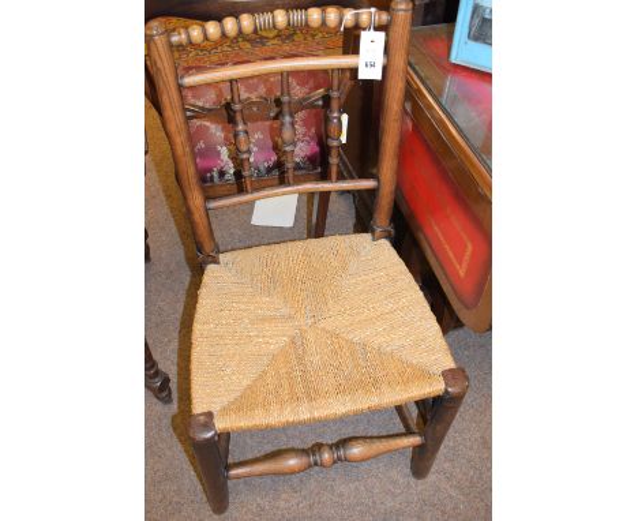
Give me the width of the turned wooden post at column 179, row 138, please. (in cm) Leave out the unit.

3.5

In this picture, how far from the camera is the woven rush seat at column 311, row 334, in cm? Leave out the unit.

142.1

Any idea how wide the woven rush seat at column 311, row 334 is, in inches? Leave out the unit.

18.1

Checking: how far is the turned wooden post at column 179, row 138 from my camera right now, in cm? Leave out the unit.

135.0

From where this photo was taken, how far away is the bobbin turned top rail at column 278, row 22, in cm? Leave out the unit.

128.6

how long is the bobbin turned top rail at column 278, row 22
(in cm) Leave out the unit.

37.4

